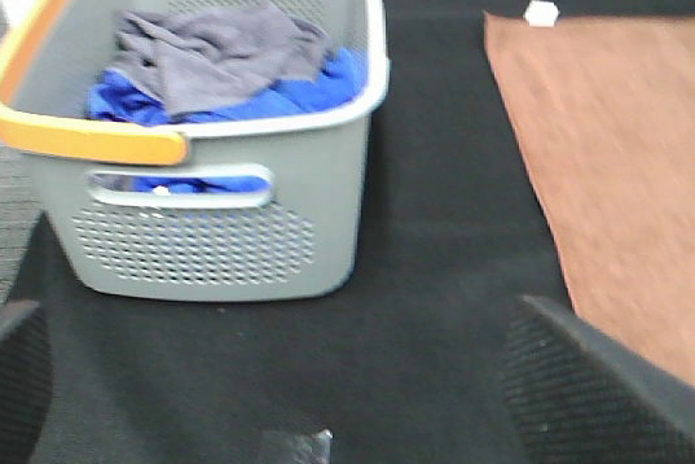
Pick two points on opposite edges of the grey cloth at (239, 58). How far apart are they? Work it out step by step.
True size ≈ 22.1 cm
Opposite edges: (109, 66), (325, 54)
Size in the image = √((325 − 109)² + (66 − 54)²) = 216 px
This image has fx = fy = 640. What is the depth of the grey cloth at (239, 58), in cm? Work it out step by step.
Distance from the camera = focal length × true size ÷ size in the image = 640 × 22.1 ÷ 216 = 65.5 cm
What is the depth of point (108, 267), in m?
0.488
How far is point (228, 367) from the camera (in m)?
0.471
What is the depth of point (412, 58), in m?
0.754
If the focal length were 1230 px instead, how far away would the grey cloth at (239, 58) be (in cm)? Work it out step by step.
Distance from the camera = focal length × true size ÷ size in the image = 1230 × 22.1 ÷ 216 = 125.8 cm
